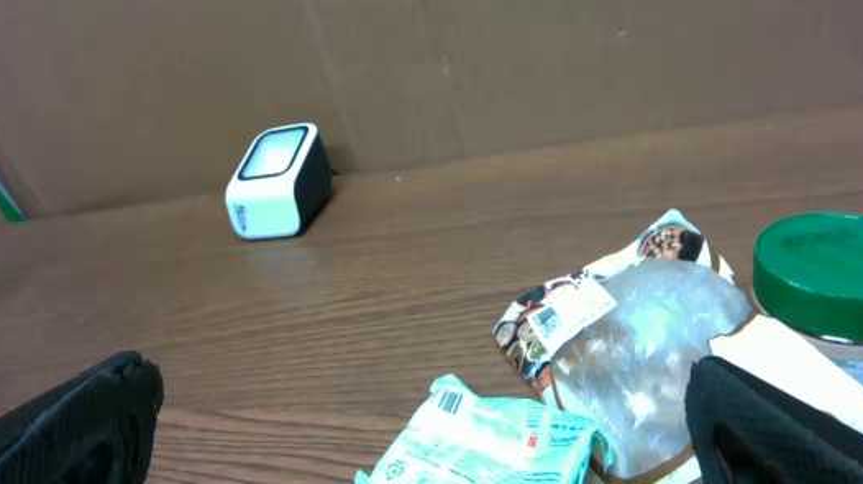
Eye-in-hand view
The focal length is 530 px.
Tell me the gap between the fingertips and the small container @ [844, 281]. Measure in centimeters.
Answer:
around 21.5cm
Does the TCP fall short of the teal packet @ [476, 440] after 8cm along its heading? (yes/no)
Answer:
yes
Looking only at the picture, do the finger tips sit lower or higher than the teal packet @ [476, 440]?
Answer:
higher
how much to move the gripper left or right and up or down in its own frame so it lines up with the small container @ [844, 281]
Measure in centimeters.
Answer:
right by 17.2cm / down by 5.8cm
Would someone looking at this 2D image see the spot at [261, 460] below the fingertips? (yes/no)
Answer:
yes
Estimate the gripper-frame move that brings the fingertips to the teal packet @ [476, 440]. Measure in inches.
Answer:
right by 0.8in / down by 6.2in / forward by 4.7in
